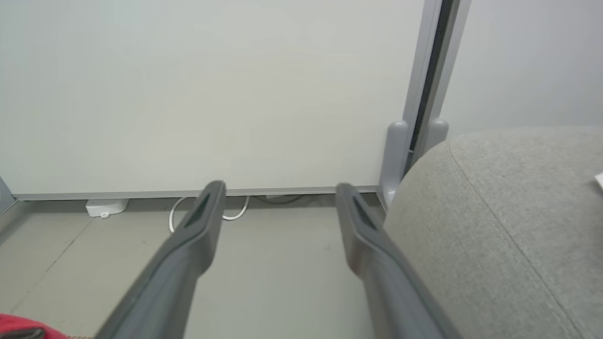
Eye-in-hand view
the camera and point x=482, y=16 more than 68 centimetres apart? Nope
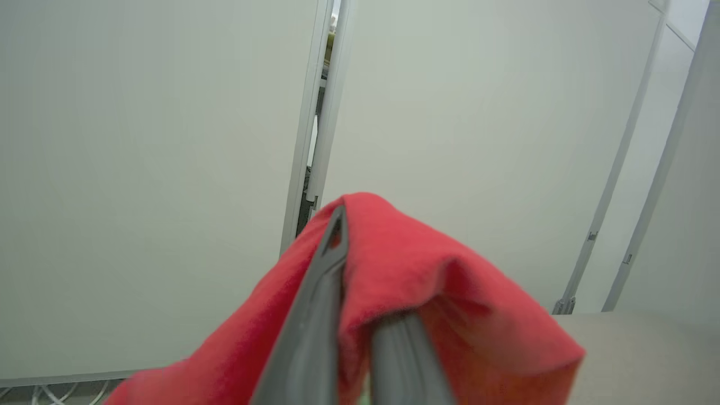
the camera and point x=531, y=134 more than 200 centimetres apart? Nope
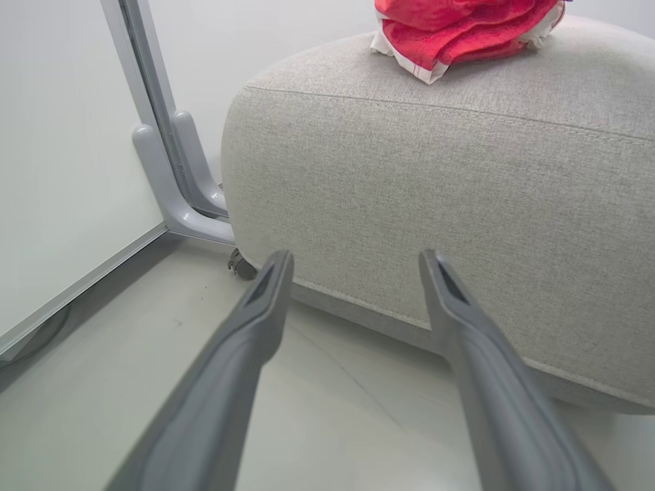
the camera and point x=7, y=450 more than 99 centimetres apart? Nope
